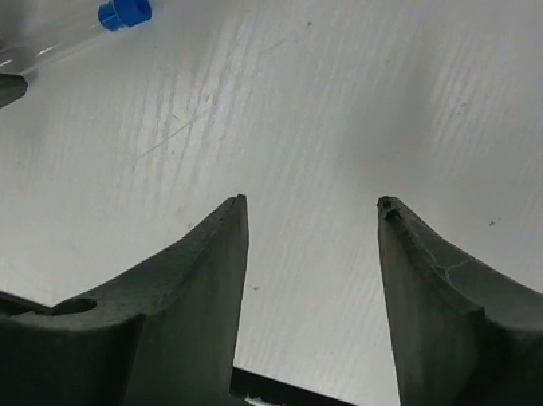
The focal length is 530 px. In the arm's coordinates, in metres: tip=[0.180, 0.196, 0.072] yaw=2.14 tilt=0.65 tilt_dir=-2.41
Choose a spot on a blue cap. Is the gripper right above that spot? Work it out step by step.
Blue cap: at (126, 11)
Where the gripper would land: (332, 150)
Error right in the picture ≈ -0.077 m
Error up in the picture ≈ 0.054 m
Picture right, in the arm's axes = (cos(yaw), sin(yaw)) = (cos(2.14), sin(2.14)) = (-0.539, 0.842)
Picture up, in the arm's axes = (-sin(yaw), cos(yaw)) = (-0.842, -0.539)
Move = error right × picture right + error up × picture up = -0.077 × (-0.539, 0.842) + 0.054 × (-0.842, -0.539) = (-0.004, -0.094) m
New position = tip + move = (0.180, 0.196) + (-0.004, -0.094) = (0.176, 0.102) m
Length of the move = √((-0.004)² + (-0.094)²) = 0.094 m
Lined up (within 0.02 m)? 0.094 ≥ 0.02, so no
